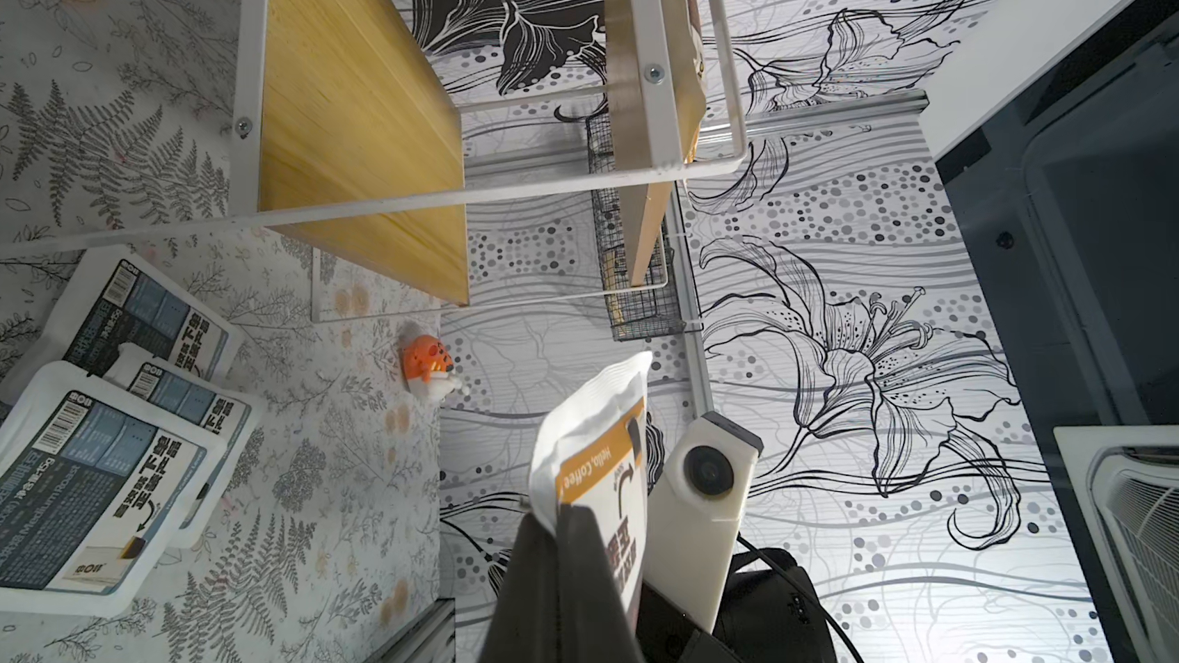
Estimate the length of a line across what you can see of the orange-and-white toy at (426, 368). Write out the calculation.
Physical size ≈ 8.5 cm
Opposite edges: (411, 343), (444, 396)
Size in pixels = √((444 - 411)² + (396 - 343)²) = 62 px
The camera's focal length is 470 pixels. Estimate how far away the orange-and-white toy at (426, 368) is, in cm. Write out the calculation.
Distance from the camera = focal length × physical size / size in pixels = 470 × 8.5 / 62 = 64.4 cm
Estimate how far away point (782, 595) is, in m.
0.254
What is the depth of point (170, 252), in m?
0.331
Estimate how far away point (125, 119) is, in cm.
31.0
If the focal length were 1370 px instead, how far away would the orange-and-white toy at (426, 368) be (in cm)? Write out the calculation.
Distance from the camera = focal length × physical size / size in pixels = 1370 × 8.5 / 62 = 187.8 cm
